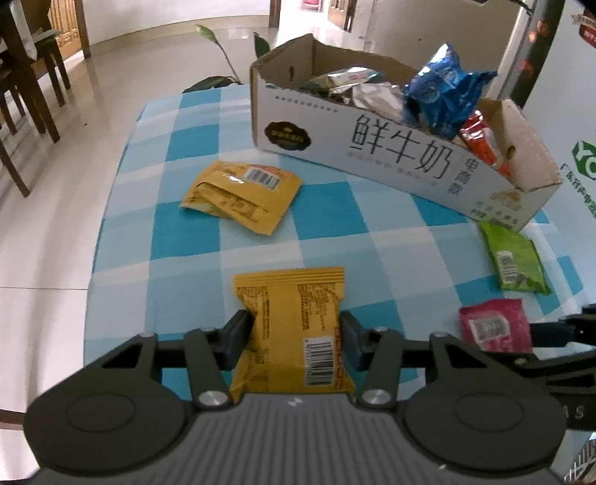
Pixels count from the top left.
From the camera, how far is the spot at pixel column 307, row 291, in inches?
5.9 inches
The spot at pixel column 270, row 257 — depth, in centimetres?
18.8 centimetres
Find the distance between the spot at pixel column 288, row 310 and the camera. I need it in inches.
5.6 inches
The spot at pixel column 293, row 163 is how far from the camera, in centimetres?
24.1 centimetres
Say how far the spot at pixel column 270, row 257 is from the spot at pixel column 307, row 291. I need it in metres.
0.049 metres
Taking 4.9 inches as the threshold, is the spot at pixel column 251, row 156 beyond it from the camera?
yes
